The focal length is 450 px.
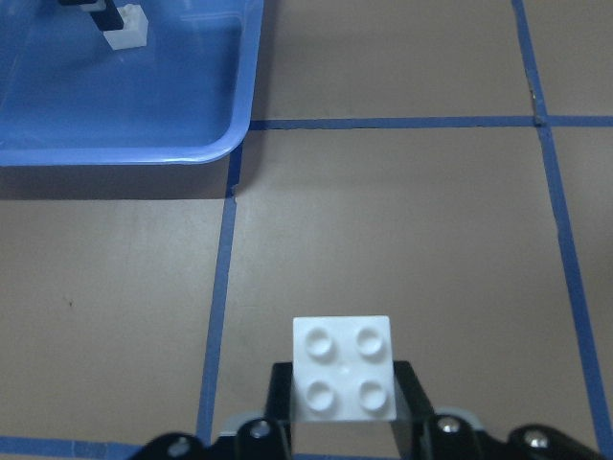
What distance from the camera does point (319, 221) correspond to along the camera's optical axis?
0.327 meters

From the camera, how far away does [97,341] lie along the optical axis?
30.9cm

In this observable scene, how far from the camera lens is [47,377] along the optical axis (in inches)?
11.91

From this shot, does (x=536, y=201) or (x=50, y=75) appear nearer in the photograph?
(x=536, y=201)

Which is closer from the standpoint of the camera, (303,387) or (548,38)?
(303,387)

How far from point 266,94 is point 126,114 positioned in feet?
0.398

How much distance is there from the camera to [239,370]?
0.957 ft

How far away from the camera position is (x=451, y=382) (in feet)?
0.905

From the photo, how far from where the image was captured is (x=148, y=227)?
339 mm

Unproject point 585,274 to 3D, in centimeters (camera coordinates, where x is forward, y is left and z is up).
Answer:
(29.3, -18.3, -2.9)

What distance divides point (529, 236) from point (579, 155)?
0.079 meters

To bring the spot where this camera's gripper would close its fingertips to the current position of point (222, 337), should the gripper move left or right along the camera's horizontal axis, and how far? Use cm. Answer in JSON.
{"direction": "left", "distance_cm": 7.0}

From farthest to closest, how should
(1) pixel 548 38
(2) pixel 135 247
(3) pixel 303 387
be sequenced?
(1) pixel 548 38, (2) pixel 135 247, (3) pixel 303 387

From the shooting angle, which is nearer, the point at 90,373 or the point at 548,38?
the point at 90,373

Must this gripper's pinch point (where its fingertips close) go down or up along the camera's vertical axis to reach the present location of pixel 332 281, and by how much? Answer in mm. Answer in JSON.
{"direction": "up", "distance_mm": 22}

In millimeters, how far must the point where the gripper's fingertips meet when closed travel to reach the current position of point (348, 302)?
143

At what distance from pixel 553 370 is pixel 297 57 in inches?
12.19

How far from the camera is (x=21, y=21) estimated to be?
430 millimetres

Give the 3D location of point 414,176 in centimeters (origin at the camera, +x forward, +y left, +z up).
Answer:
(33.4, -7.9, 4.0)

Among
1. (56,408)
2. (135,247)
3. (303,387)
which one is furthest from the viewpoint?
(135,247)

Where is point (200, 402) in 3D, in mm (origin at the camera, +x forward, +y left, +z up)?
(286, 69, -111)

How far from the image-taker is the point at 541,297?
0.290 meters

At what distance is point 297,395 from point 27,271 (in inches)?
11.29

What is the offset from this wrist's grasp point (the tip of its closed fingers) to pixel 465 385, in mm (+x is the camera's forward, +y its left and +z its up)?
(115, -85, -38)

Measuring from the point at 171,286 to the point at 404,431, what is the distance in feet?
0.742

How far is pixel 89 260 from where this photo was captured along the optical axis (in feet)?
1.095

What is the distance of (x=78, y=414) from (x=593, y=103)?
43.4 centimetres
